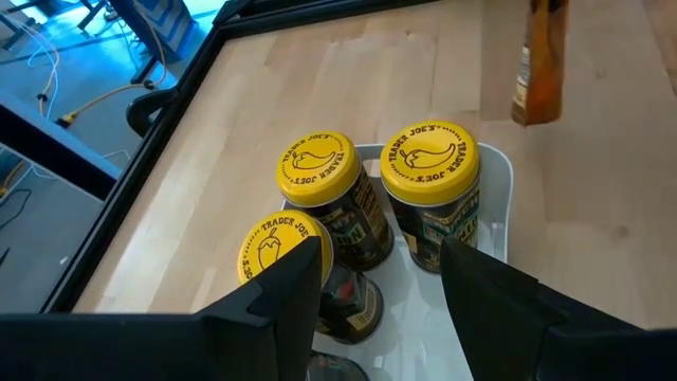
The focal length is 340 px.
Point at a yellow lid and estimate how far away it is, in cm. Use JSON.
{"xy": [431, 152], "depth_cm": 17.0}
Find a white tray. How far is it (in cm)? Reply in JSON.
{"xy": [413, 350], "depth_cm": 22.4}
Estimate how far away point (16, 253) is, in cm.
190.6
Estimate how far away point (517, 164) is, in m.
0.274
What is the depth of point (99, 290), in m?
0.349
